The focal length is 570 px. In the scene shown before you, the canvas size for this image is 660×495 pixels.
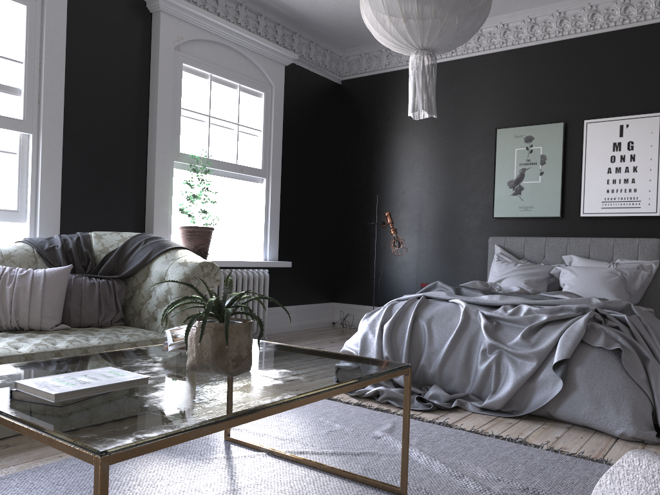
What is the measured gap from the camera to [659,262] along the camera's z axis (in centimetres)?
570

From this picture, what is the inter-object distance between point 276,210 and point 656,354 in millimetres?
4423

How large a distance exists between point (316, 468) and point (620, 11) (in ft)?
19.1

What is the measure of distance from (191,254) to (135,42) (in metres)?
2.51

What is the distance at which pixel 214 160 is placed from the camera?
618cm

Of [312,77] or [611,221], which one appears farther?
[312,77]

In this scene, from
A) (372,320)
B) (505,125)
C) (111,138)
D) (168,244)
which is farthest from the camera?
(505,125)

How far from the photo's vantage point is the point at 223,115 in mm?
6306

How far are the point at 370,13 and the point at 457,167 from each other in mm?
4101

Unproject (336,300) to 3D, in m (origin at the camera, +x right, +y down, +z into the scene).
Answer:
(0.09, 0.59, 8.22)

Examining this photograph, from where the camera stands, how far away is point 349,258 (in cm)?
810

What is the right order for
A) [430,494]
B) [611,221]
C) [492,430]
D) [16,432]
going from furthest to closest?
1. [611,221]
2. [492,430]
3. [16,432]
4. [430,494]

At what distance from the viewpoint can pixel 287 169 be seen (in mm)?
7324

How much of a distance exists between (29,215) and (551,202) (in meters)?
5.25

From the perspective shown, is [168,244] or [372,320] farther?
[372,320]

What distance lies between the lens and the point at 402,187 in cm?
761

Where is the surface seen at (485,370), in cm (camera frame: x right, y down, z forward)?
(106, 76, 390)

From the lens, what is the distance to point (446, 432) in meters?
3.33

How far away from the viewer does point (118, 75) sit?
534 centimetres

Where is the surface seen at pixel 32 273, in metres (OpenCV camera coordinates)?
(-1.97, 0.10, 3.78)

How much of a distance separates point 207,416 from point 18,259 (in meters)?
3.10

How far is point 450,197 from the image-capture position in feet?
23.6

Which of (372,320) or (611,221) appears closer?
(372,320)
